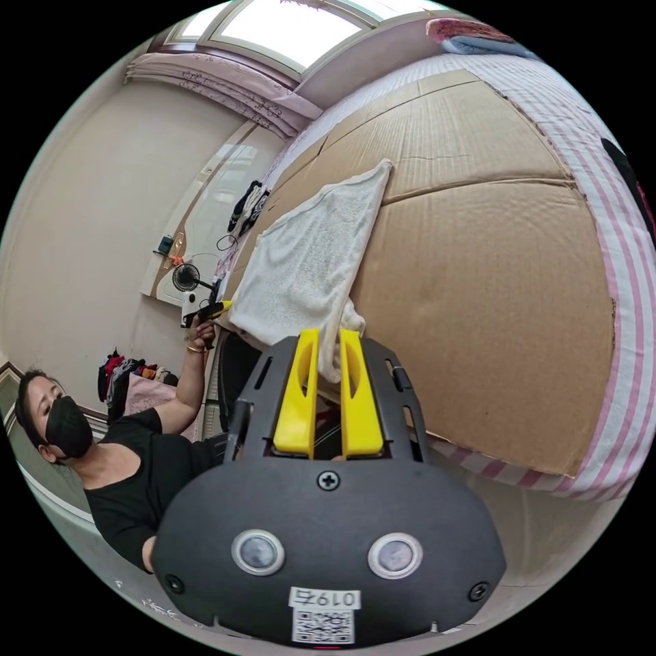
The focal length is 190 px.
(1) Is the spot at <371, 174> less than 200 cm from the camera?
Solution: Yep
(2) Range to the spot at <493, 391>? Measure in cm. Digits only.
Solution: 28.6
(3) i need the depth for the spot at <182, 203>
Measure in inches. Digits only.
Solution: 117.8
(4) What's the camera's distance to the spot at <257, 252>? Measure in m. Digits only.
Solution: 1.597
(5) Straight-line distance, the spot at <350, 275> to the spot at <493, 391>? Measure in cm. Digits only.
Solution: 54.0
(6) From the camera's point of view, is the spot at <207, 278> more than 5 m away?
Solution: Nope
